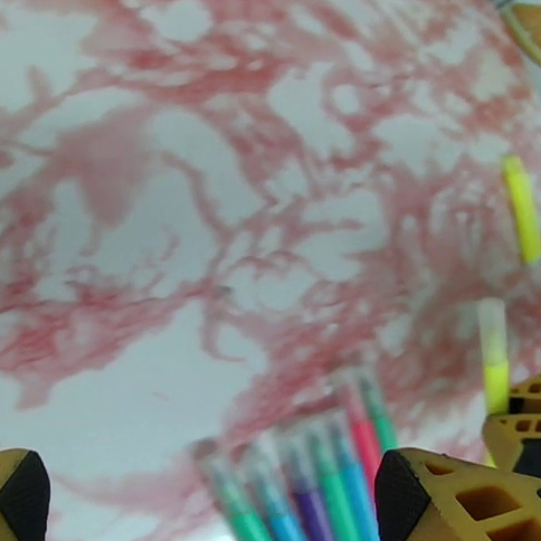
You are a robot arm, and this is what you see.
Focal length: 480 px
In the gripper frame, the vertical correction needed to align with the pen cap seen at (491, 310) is 0.042 m down.
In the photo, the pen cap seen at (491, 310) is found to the right of the gripper.
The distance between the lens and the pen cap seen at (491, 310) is 0.212 m.
